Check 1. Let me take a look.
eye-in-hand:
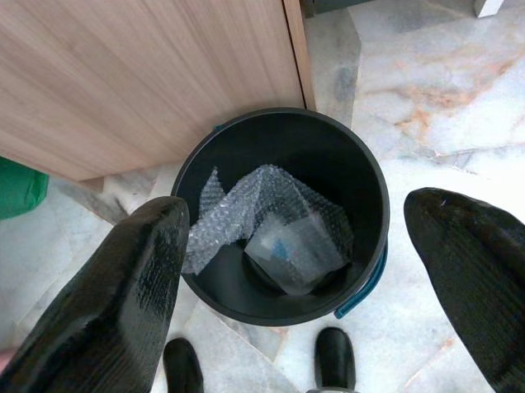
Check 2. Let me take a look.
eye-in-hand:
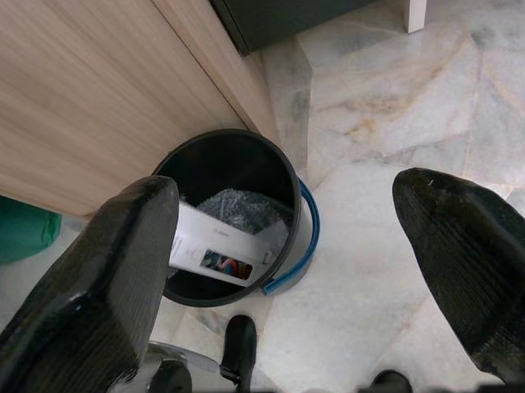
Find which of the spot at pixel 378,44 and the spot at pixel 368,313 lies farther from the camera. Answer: the spot at pixel 378,44
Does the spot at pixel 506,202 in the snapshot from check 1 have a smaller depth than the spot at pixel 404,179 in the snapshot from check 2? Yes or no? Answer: no
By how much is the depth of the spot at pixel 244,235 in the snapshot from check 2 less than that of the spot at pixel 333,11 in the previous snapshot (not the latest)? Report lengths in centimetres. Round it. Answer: 13 cm
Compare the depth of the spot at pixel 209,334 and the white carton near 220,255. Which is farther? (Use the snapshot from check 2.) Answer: the spot at pixel 209,334
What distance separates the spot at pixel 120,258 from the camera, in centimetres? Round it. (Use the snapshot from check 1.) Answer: 6 cm
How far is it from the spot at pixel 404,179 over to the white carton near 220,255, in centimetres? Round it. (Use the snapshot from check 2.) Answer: 56 cm
